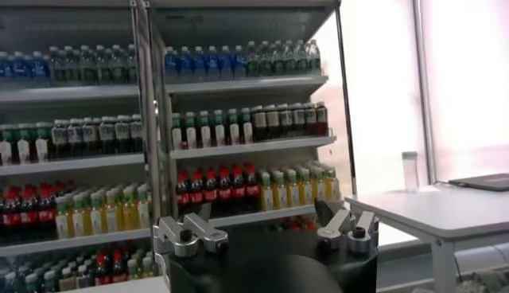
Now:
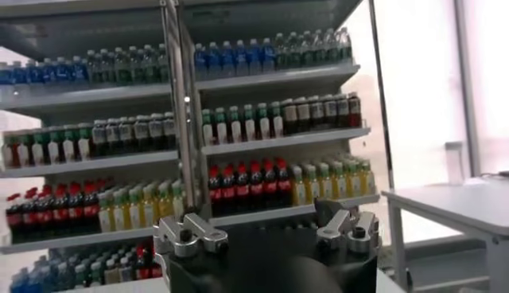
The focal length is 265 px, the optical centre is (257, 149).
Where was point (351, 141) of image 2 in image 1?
[318, 149]
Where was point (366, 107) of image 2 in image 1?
[332, 116]
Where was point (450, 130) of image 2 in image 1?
[409, 140]
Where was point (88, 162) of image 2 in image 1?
[46, 163]
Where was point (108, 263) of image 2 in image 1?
[64, 271]
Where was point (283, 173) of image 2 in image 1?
[252, 179]
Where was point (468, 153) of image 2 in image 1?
[425, 162]
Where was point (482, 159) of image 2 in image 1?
[438, 168]
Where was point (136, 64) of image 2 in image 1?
[103, 64]
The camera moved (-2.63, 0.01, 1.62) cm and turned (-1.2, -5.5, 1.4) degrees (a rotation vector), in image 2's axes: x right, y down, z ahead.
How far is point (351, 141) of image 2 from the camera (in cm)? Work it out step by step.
In image 1: (318, 149)
Lens distortion: small
Without the rotation = (318, 149) rotated by (1.2, 5.5, -1.4) degrees = (345, 142)
Shift in x = 345 - 351 = -6 px, too small to triangulate
Depth: about 172.2 cm
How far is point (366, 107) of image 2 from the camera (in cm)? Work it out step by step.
In image 1: (332, 116)
Lens distortion: small
Without the rotation = (332, 116) rotated by (1.2, 5.5, -1.4) degrees = (360, 107)
Shift in x = 360 - 366 = -6 px, too small to triangulate
Depth: about 179.9 cm
